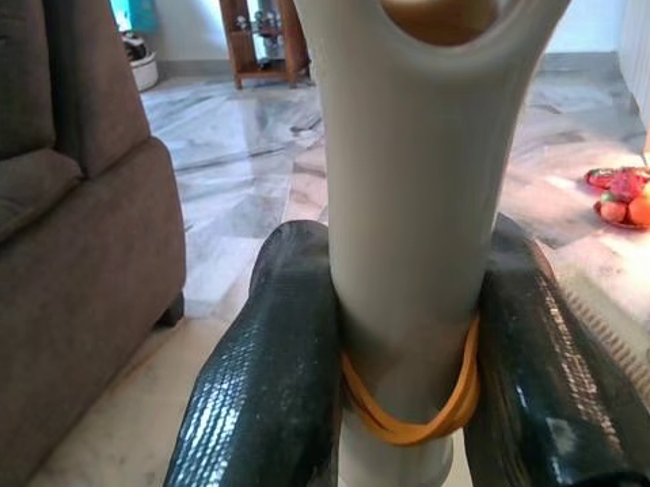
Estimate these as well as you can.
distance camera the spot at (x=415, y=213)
6.2 centimeters

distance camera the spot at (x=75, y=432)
111.9 centimeters

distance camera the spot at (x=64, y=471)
104.7 centimeters

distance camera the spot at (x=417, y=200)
6.1 centimeters

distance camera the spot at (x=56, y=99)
92.2 centimeters

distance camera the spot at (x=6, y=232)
83.1 centimeters

